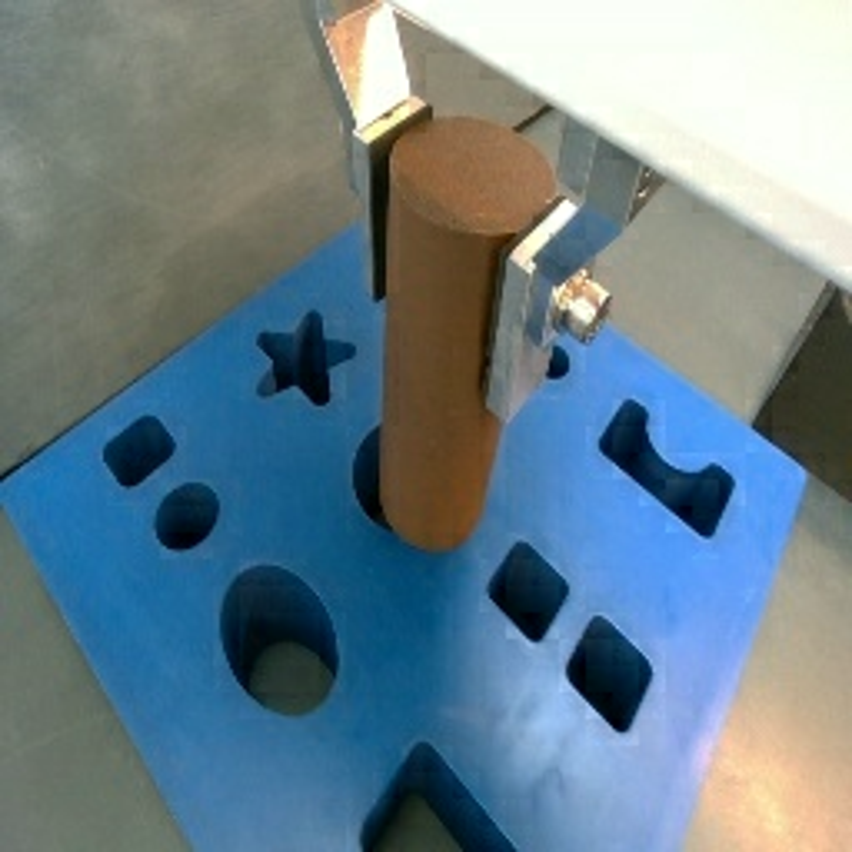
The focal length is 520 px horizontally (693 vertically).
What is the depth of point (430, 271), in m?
0.12
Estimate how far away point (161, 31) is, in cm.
28.0
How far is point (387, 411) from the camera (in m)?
0.16
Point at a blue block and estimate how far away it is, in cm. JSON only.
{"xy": [201, 494], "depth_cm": 19.9}
